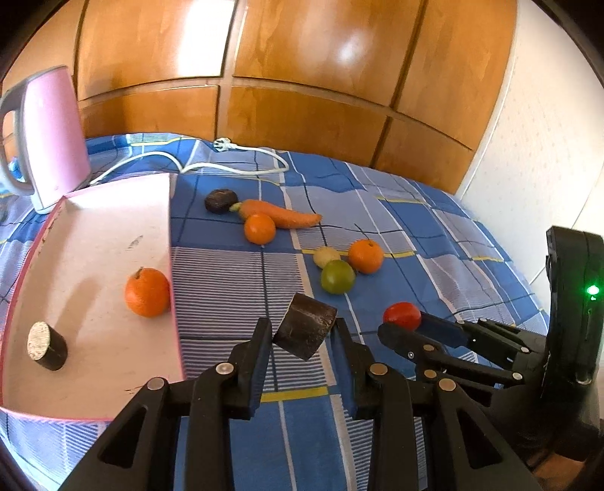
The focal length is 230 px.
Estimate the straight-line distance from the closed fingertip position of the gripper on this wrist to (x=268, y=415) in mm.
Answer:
71

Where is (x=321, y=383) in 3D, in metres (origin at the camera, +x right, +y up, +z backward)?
(0.016, -0.089, -0.155)

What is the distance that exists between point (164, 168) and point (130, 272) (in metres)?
0.243

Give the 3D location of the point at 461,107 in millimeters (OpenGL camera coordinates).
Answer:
(464, 447, -430)

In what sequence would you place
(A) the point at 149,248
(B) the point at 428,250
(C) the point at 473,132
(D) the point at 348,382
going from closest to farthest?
(D) the point at 348,382
(A) the point at 149,248
(B) the point at 428,250
(C) the point at 473,132

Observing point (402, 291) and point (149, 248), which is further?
point (402, 291)

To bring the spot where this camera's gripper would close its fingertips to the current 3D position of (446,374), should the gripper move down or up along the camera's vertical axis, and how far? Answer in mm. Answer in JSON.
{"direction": "down", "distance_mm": 23}

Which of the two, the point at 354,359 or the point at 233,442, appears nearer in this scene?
the point at 354,359

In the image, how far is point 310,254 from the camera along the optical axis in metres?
0.264

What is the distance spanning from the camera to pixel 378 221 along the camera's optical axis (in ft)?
1.135

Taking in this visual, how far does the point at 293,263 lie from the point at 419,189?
18.37 inches

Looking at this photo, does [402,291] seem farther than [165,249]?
Yes

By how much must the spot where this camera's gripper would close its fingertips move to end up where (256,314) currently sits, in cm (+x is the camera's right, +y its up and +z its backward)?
(-3.6, -0.8, -6.0)

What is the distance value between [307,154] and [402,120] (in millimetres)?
271

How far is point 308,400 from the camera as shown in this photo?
145 mm

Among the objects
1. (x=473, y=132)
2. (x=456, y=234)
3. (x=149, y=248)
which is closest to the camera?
(x=149, y=248)

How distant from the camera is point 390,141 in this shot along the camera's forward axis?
505 millimetres

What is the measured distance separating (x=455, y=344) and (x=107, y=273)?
1.045 feet

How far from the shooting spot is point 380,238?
12.63 inches

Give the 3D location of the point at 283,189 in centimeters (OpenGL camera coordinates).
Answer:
(-2.5, 11.5, -34.9)

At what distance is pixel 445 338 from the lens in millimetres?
150

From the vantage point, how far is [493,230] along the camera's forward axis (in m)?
0.529

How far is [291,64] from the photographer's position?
0.340 metres

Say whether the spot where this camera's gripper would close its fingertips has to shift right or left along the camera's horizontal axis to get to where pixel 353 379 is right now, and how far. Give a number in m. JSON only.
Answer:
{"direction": "right", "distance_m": 0.020}

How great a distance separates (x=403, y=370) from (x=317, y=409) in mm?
87

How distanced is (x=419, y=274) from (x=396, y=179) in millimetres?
339

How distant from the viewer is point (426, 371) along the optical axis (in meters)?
0.098
